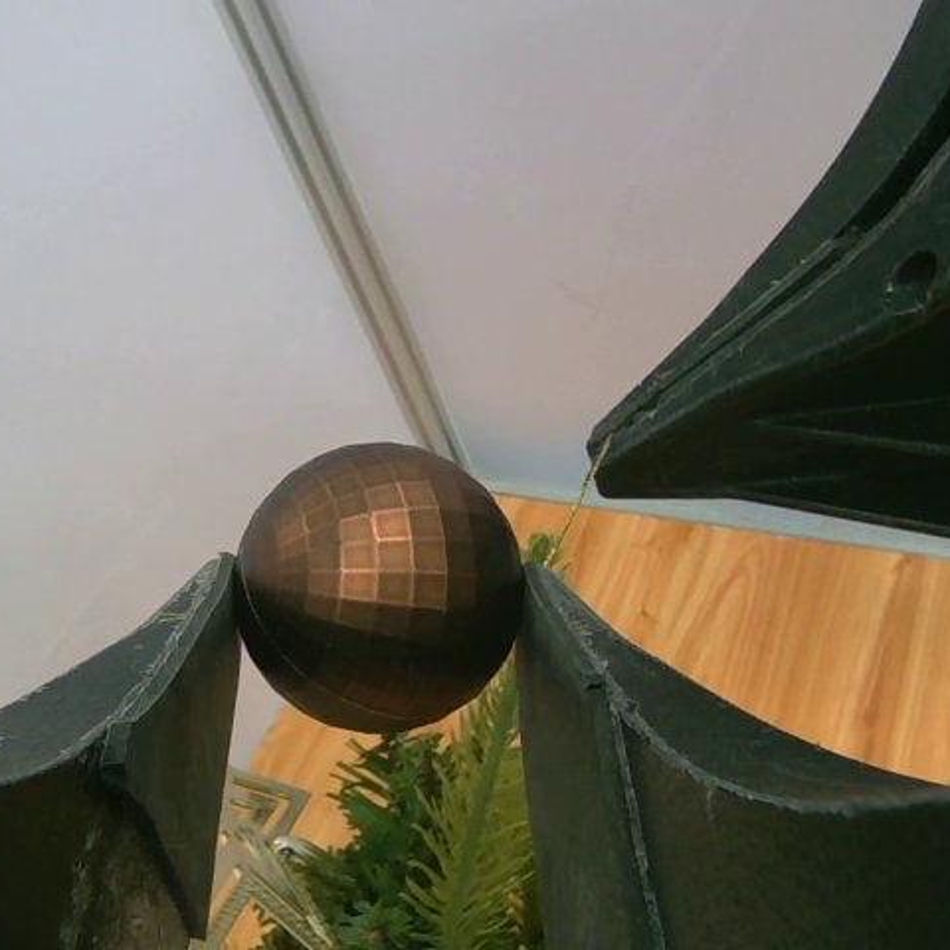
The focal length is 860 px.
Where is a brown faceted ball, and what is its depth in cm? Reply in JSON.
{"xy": [382, 578], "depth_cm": 12.2}
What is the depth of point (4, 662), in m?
0.543
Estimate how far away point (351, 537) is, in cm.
12.5
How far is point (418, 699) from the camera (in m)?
0.125
